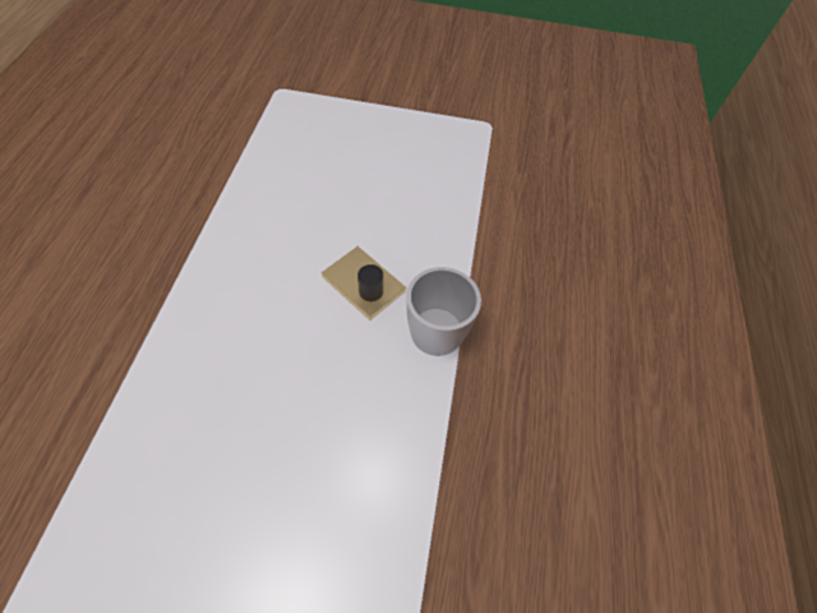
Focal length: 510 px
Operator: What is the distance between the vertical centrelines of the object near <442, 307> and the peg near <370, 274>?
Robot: 8.0 cm
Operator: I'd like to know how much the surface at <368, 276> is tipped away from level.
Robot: 1°
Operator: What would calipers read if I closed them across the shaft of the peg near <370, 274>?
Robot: 2.6 cm
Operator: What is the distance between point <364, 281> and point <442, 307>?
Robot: 8.5 cm
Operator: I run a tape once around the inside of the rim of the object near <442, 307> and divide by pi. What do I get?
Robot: 6.0 cm
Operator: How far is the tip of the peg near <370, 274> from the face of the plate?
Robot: 2.9 cm
